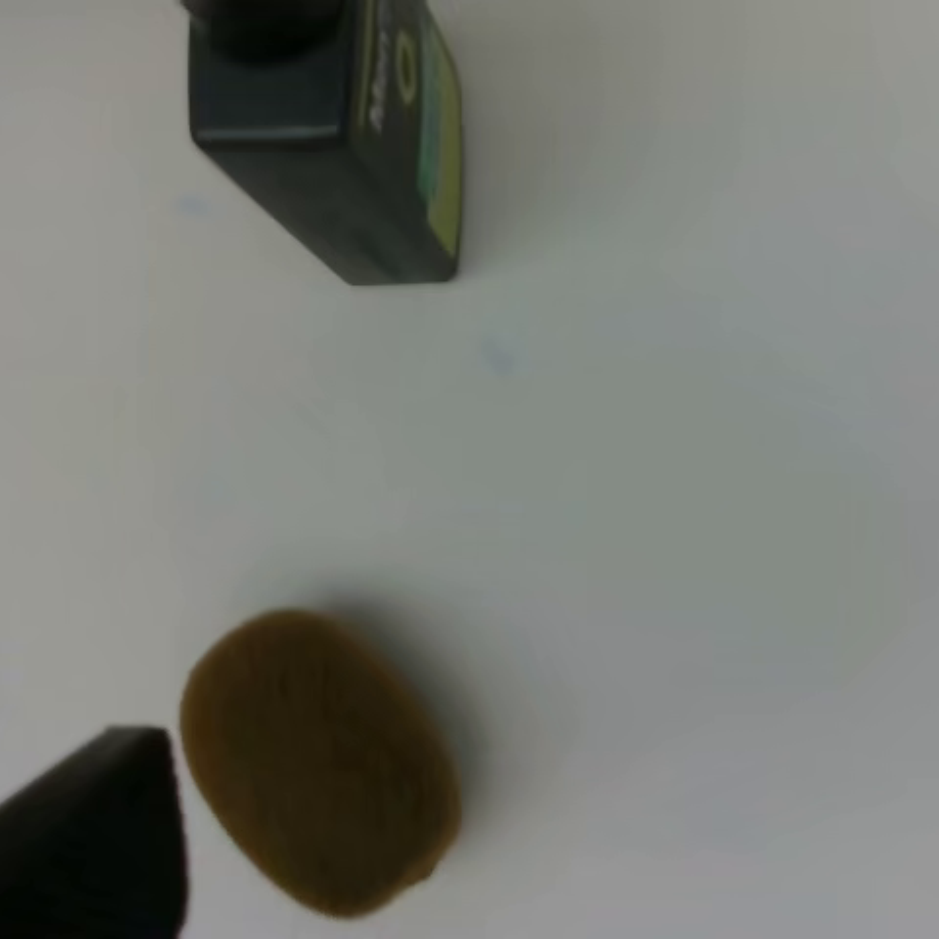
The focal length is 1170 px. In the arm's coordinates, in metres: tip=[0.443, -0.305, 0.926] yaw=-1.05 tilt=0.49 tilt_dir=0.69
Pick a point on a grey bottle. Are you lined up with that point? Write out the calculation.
Grey bottle: pixel (335, 137)
Going straight down, the gripper lands at: (664, 653)
Offset right in the image ≈ -0.062 m
Offset up in the image ≈ 0.109 m
Image right, in the arm's axes = (cos(yaw), sin(yaw)) = (cos(-1.05), sin(-1.05)) = (0.498, -0.867)
Image up, in the arm's axes = (-sin(yaw), cos(yaw)) = (0.867, 0.498)
Move = offset right × image right + offset up × image up = -0.062 × (0.498, -0.867) + 0.109 × (0.867, 0.498) = (0.064, 0.108) m
New position = tip + move = (0.443, -0.305) + (0.064, 0.108) = (0.507, -0.197) m
Length of the move = √(0.064² + 0.108²) = 0.126 m
Lined up (within 0.02 m)? 0.126 ≥ 0.02, so no
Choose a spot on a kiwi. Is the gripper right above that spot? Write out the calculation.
Kiwi: pixel (323, 765)
Going straight down, the gripper lands at: (664, 653)
Offset right in the image ≈ -0.086 m
Offset up in the image ≈ -0.025 m
Image right, in the arm's axes = (cos(yaw), sin(yaw)) = (cos(-1.05), sin(-1.05)) = (0.498, -0.867)
Image up, in the arm's axes = (-sin(yaw), cos(yaw)) = (0.867, 0.498)
Move = offset right × image right + offset up × image up = -0.086 × (0.498, -0.867) + (-0.025) × (0.867, 0.498) = (-0.065, 0.062) m
New position = tip + move = (0.443, -0.305) + (-0.065, 0.062) = (0.378, -0.243) m
Length of the move = √((-0.065)² + 0.062²) = 0.090 m
Lined up (within 0.02 m)? 0.090 ≥ 0.02, so no
